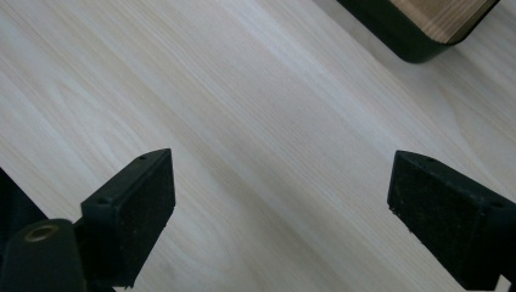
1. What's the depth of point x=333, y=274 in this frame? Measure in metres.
~0.177 metres
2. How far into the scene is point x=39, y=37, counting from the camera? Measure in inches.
~7.7 inches
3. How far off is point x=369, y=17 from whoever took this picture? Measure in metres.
~0.192 metres
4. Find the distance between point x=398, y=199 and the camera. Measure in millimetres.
~91 millimetres
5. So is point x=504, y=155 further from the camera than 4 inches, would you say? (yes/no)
Yes
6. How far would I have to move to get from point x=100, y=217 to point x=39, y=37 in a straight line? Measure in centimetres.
~20.7 centimetres
